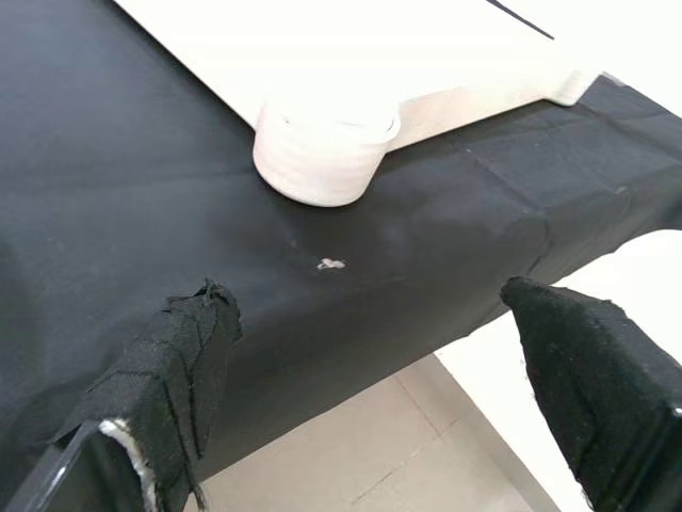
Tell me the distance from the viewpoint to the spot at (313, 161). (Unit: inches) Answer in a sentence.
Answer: Looking through the camera, the spot at (313, 161) is about 8 in away.
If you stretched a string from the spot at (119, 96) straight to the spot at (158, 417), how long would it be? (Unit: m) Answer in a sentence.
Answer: The vector from the spot at (119, 96) to the spot at (158, 417) has a length of 0.22 m.
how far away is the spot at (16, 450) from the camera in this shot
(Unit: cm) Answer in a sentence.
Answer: The spot at (16, 450) appears at a camera distance of 12 cm.
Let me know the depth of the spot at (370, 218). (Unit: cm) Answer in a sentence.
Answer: The camera is separated from the spot at (370, 218) by 23 cm.
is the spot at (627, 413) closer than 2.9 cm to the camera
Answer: no
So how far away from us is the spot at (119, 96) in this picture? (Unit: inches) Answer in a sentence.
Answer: The spot at (119, 96) appears at a camera distance of 9 in.
